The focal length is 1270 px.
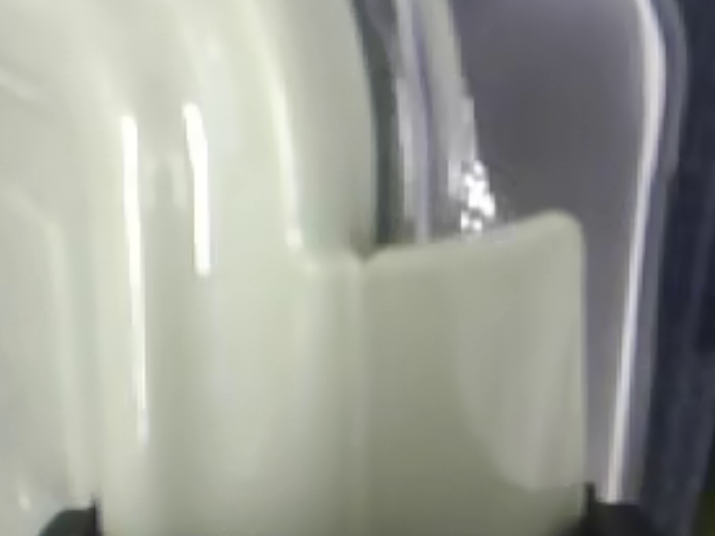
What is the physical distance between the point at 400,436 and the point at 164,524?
0.065 ft

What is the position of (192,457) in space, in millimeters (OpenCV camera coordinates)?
(-12, 14, 91)

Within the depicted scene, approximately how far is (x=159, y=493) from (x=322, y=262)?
2.3cm

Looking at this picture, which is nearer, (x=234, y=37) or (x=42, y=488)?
(x=234, y=37)

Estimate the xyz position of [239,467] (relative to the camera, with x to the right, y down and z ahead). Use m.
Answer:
(-0.008, 0.014, 0.090)

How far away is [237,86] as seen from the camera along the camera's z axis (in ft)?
0.28

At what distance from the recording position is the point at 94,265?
96 mm

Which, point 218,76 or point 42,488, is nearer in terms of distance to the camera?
point 218,76

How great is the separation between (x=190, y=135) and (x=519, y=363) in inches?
1.11

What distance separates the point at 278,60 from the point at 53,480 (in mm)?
48

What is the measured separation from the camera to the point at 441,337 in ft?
0.28

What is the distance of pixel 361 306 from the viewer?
85 millimetres

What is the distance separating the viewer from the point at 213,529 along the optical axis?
0.09m

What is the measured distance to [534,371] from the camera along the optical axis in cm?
9.2

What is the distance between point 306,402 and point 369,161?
17mm

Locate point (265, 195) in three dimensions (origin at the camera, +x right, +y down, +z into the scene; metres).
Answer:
(-0.006, -0.005, 0.086)

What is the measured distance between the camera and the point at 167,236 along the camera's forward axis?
8.9cm

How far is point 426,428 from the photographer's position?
0.09 metres

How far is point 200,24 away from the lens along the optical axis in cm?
8.7
